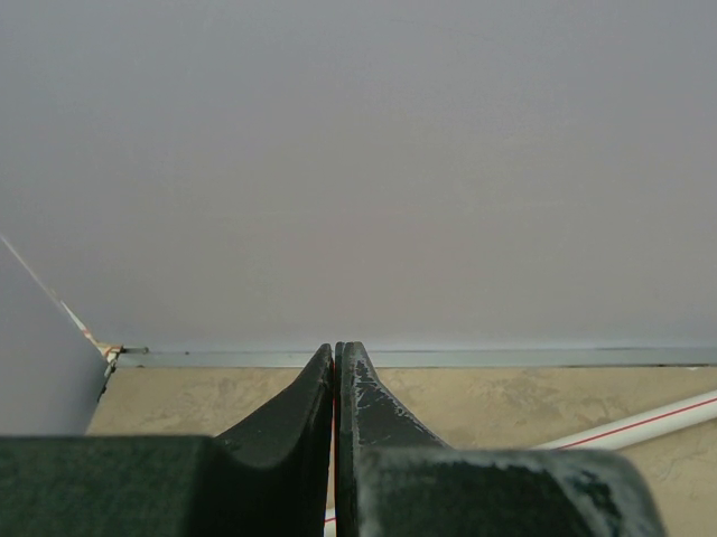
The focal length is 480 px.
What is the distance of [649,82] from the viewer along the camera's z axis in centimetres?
33.4

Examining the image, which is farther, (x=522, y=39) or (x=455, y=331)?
(x=455, y=331)

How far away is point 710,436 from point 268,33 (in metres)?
0.557

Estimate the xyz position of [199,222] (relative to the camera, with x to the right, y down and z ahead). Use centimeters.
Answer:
(-15.2, -4.5, 46.6)

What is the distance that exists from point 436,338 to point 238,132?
328 millimetres

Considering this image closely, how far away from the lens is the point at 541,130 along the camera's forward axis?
370mm

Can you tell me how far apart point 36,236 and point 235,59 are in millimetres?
306

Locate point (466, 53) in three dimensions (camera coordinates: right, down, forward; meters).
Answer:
(0.075, -0.149, 0.331)

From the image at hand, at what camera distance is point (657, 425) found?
0.472 m

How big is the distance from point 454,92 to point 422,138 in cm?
4.4

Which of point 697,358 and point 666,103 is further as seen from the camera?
point 697,358

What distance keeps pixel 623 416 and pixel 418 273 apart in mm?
267

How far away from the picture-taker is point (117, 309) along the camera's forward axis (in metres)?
0.578

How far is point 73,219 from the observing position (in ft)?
1.555

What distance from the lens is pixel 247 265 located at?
0.505 metres

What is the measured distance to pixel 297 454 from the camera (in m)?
0.069

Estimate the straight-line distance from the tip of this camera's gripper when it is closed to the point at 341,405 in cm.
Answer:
5.2

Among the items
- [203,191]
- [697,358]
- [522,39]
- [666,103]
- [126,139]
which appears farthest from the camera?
[697,358]

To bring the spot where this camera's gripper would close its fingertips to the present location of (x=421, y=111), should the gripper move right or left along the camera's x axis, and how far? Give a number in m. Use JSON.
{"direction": "right", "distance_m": 0.053}

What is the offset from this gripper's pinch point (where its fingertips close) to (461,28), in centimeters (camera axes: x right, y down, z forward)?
(7.3, -18.7, 17.1)

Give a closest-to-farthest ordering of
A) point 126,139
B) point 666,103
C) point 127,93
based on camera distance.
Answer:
point 666,103 → point 127,93 → point 126,139

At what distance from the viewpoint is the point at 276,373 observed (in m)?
0.583

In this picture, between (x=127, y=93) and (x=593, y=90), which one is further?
(x=127, y=93)

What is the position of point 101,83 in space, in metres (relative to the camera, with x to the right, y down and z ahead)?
(-0.195, -0.141, 0.368)

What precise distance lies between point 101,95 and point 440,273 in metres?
0.338

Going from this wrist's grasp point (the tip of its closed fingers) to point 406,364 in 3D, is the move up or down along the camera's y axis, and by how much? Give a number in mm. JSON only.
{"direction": "down", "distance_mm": 88}

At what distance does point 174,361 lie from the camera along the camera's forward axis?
61.4 centimetres
